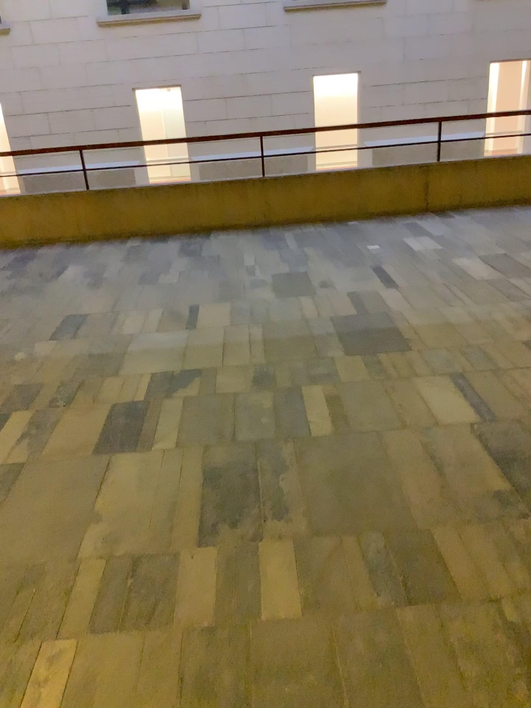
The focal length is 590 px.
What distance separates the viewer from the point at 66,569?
185cm

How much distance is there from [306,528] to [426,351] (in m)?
1.51

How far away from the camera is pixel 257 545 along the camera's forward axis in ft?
6.20

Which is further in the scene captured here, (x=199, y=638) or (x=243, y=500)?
(x=243, y=500)

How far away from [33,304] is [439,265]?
310cm

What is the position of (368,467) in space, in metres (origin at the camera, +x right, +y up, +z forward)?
(0.39, -0.46, 2.24)

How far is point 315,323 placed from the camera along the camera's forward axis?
143 inches

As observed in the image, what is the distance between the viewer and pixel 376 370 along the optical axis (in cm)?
298

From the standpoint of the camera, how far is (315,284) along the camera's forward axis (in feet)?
14.2

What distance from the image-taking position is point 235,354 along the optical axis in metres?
3.29

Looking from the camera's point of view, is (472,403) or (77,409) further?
(77,409)

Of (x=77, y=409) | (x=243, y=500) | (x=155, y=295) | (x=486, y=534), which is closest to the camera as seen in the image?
(x=486, y=534)

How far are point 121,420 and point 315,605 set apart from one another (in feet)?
4.51

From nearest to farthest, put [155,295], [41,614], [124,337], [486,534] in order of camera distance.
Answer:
[41,614]
[486,534]
[124,337]
[155,295]

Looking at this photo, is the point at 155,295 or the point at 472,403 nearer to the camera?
the point at 472,403

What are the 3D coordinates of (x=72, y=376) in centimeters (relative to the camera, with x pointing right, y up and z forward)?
(-104, -16, 318)

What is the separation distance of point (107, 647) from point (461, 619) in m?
0.95

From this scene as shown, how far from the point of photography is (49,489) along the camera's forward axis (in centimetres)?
225

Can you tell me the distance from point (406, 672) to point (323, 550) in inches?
18.1

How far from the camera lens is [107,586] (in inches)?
69.7

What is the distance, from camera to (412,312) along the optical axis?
3.68 metres

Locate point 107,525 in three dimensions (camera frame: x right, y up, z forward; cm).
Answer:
(-54, -62, 203)

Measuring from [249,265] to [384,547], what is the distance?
3407 mm
